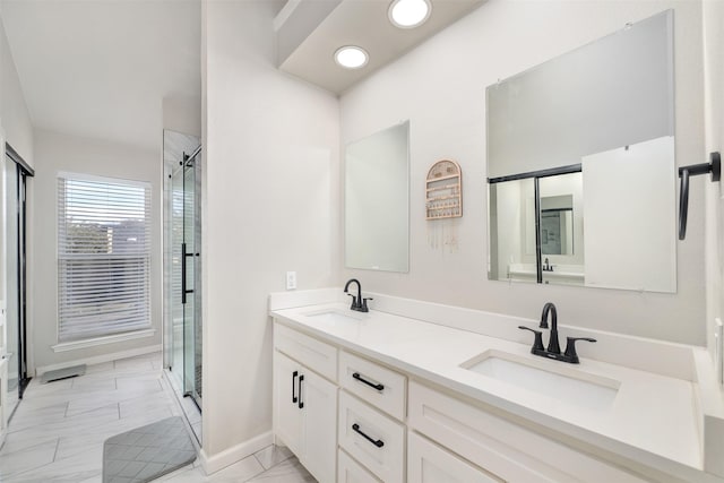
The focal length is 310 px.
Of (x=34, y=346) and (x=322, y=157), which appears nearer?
(x=322, y=157)

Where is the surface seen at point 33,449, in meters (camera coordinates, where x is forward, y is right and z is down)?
(1.94, -2.08, 1.32)

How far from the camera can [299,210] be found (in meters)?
2.10

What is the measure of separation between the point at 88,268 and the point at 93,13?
276 cm

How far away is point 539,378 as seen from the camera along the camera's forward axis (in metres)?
1.10

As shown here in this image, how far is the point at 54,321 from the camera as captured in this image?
10.7 ft

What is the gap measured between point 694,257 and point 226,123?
215 cm

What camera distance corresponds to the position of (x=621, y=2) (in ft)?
3.61

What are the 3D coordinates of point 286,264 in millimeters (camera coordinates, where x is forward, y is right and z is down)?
(2029, -498, 150)

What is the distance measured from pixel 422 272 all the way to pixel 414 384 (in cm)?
77

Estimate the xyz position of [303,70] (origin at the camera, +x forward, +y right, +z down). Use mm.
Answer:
(2035, -387, -1135)

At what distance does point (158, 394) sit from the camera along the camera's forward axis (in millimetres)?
2715

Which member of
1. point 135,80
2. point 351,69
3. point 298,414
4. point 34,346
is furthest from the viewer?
point 34,346

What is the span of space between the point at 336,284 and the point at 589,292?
1.56m

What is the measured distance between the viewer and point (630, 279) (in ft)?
3.53

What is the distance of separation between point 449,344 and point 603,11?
1396 millimetres

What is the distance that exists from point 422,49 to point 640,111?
112cm

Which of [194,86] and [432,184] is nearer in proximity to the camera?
[432,184]

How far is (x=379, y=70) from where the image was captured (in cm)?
200

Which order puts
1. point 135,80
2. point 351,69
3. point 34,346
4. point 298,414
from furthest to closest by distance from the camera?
point 34,346 → point 135,80 → point 351,69 → point 298,414

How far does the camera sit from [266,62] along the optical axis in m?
1.97

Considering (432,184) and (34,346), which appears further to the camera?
(34,346)

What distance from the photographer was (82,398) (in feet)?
8.61
